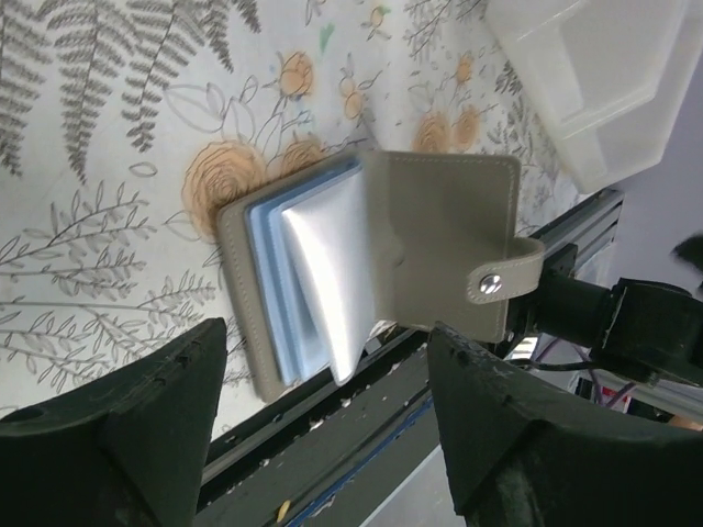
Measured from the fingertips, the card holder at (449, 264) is 110 millimetres away.
